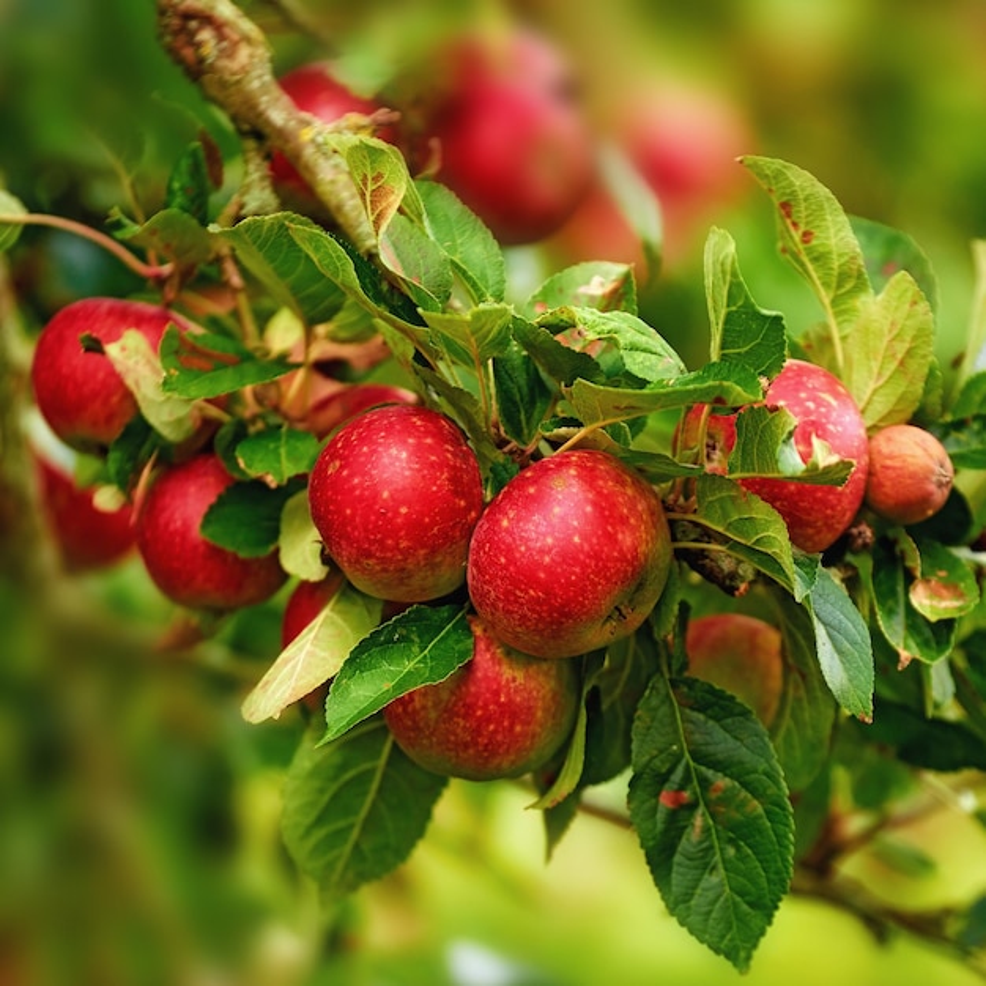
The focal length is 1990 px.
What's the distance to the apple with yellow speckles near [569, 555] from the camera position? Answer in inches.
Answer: roughly 20.8 in
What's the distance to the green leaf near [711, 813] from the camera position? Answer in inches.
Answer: roughly 22.4 in
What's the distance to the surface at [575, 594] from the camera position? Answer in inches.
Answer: roughly 20.8 in
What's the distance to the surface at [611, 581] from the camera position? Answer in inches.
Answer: roughly 20.8 in
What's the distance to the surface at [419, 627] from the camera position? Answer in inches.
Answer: roughly 21.7 in
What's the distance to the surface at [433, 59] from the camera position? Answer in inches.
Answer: roughly 30.2 in
